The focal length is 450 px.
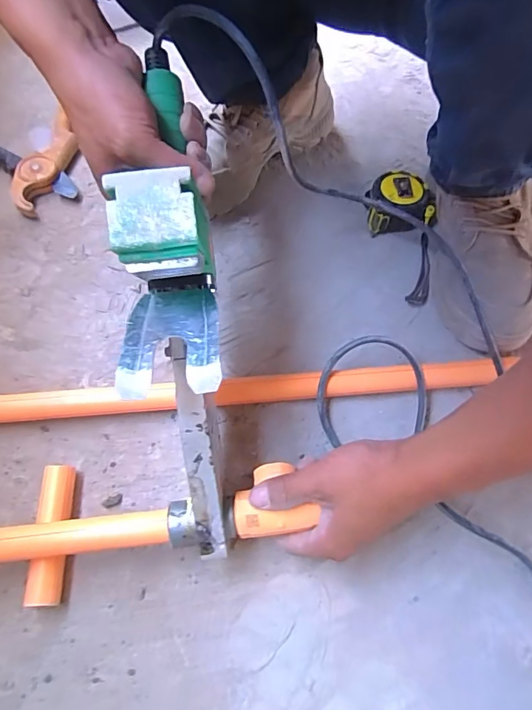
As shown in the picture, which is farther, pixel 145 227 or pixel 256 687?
pixel 256 687

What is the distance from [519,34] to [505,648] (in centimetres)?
40.6

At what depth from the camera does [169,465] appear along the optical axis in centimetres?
41.1

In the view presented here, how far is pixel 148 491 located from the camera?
1.313ft

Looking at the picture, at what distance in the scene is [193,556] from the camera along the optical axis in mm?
375

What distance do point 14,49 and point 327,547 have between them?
870 mm

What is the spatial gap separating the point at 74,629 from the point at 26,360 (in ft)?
0.829

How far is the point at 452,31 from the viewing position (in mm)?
207

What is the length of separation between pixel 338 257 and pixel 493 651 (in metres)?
0.404

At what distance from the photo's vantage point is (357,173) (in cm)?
59.0

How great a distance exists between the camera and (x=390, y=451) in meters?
0.305

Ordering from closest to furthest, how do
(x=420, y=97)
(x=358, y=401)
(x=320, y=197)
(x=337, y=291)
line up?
(x=358, y=401) → (x=337, y=291) → (x=320, y=197) → (x=420, y=97)

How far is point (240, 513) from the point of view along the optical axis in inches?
13.13

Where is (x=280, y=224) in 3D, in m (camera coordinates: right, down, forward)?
(0.018, -0.160, 0.545)

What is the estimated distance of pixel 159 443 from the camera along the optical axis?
1.375ft

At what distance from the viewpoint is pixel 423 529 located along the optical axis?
15.25 inches

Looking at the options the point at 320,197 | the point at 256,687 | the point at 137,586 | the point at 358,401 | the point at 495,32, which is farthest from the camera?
the point at 320,197

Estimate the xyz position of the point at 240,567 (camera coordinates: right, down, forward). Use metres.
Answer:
(-0.021, 0.177, 0.372)

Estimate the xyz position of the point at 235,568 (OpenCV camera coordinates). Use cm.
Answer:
(-2.6, 17.8, 37.2)

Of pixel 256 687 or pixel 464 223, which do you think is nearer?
pixel 256 687

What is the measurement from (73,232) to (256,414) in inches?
12.47

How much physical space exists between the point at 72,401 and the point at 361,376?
0.289 m

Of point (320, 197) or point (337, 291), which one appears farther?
point (320, 197)
